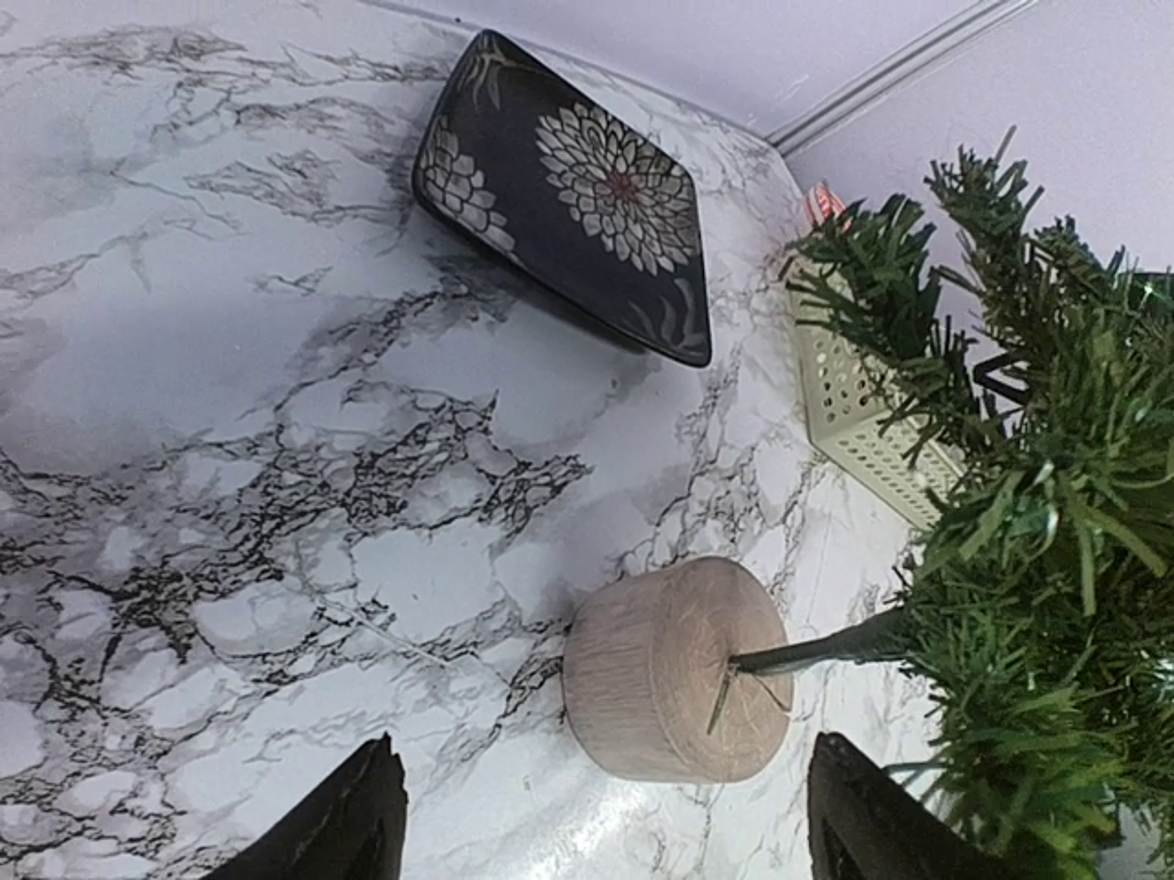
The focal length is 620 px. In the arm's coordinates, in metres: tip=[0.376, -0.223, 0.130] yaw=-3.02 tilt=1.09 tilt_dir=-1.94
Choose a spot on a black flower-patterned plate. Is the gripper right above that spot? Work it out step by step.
Black flower-patterned plate: pixel (527, 165)
Going straight down, the gripper lands at: (355, 748)
Offset right in the picture ≈ 0.044 m
Offset up in the picture ≈ 0.301 m
Picture right, in the arm's axes = (cos(yaw), sin(yaw)) = (cos(-3.02), sin(-3.02)) = (-0.993, -0.121)
Picture up, in the arm's axes = (-sin(yaw), cos(yaw)) = (0.121, -0.993)
Move = offset right * picture right + offset up * picture up = 0.044 * (-0.993, -0.121) + 0.301 * (0.121, -0.993) = (-0.007, -0.304) m
New position = tip + move = (0.376, -0.223) + (-0.007, -0.304) = (0.369, -0.527) m
Distance to move = sqrt((-0.007)^2 + (-0.304)^2) = 0.304 m
Lined up (within 0.02 m)? 0.304 >= 0.02, so no
